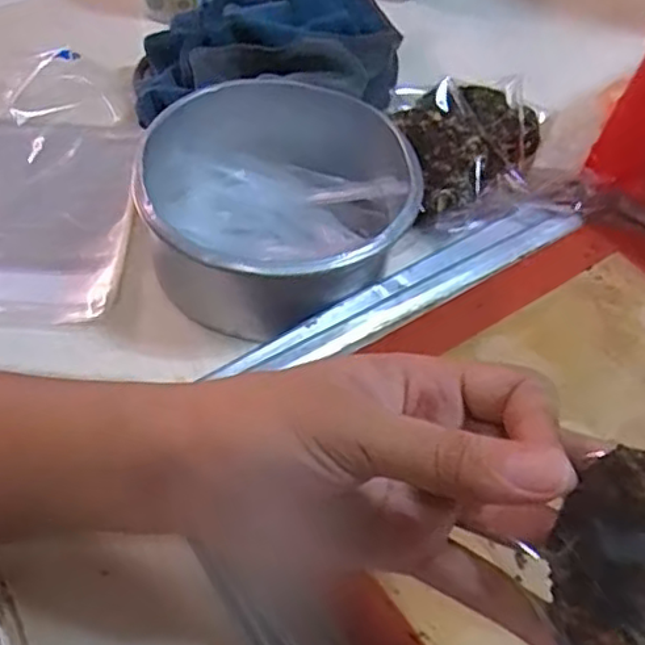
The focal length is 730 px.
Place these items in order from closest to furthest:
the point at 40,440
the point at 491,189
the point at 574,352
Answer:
the point at 40,440 → the point at 574,352 → the point at 491,189

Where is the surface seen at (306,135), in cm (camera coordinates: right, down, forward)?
(-1.3, -12.3, 48.8)

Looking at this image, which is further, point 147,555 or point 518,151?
point 518,151

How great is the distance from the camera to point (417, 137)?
51.1 cm

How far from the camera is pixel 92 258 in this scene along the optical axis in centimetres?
44.9

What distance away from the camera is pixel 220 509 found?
0.255m

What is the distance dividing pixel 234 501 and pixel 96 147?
353 mm

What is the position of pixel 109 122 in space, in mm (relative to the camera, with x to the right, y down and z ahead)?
(-160, -149, 530)

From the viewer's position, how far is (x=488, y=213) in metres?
0.483

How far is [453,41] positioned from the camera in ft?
2.247

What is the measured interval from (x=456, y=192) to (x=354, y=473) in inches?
11.92

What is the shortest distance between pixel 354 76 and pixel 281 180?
0.397 ft

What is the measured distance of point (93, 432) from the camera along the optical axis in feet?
0.867

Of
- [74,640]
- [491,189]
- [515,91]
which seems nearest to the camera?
[74,640]

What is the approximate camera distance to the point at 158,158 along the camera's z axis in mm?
465

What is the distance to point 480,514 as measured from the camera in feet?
0.861

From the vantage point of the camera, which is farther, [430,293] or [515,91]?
[515,91]

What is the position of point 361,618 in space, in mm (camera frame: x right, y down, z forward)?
(14, 119, 303)

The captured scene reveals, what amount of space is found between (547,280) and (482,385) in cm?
19.8

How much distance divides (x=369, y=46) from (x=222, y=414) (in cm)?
42.5

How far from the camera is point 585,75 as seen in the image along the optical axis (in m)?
0.687

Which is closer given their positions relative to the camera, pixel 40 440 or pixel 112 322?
pixel 40 440

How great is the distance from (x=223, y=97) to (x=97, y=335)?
170 mm
